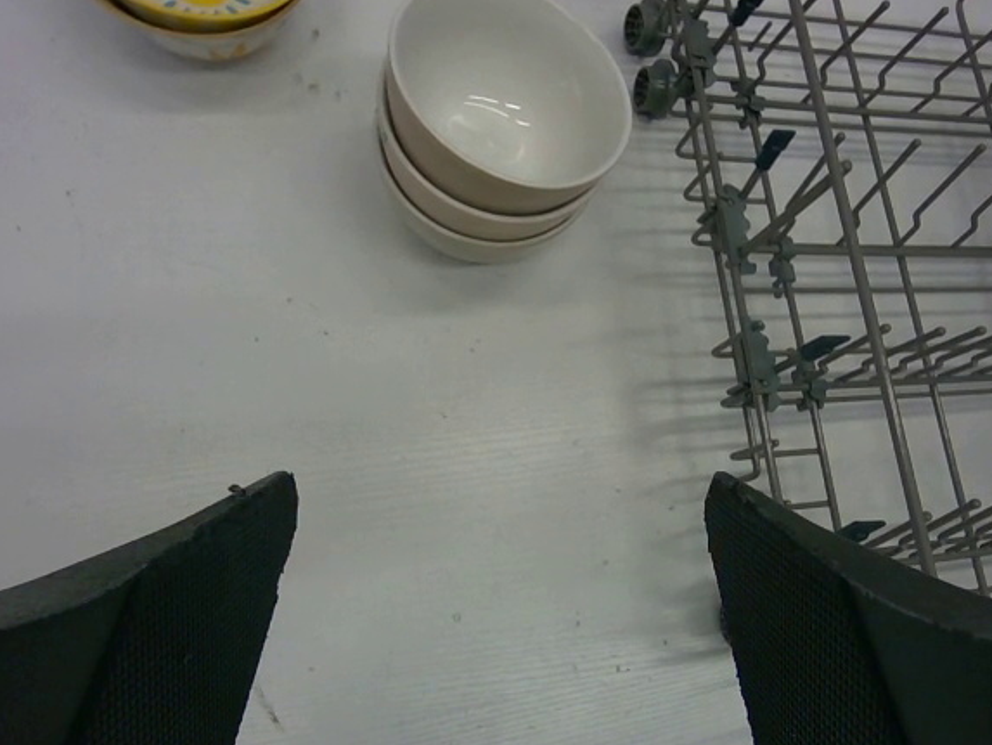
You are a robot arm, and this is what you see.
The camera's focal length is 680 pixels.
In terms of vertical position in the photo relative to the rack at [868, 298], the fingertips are further down.
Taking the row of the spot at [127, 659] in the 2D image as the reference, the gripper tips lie above it.
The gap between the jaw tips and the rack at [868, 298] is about 18.6 cm.
